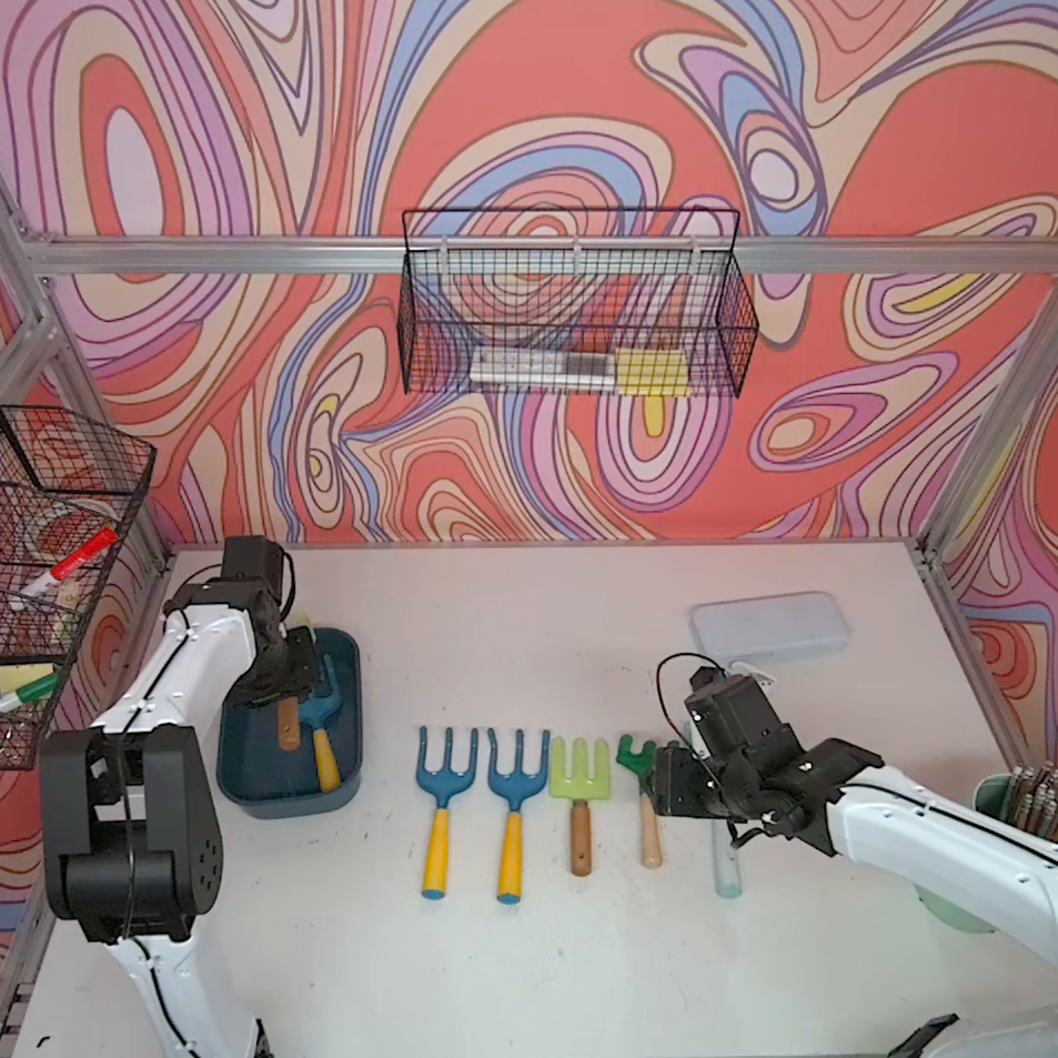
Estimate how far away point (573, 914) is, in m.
0.88
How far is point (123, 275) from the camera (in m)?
0.94
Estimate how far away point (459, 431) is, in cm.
111.5
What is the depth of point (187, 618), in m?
0.66
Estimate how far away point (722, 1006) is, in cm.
82.7
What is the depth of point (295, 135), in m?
0.84
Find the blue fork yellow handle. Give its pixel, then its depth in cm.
(515, 785), 98.2 cm
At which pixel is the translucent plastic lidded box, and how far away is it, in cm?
(762, 625), 110.6 cm
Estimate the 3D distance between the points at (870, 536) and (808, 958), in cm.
68.6
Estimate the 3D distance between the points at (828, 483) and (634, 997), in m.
0.76
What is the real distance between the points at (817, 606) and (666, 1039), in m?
0.60
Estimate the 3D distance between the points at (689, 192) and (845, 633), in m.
0.59
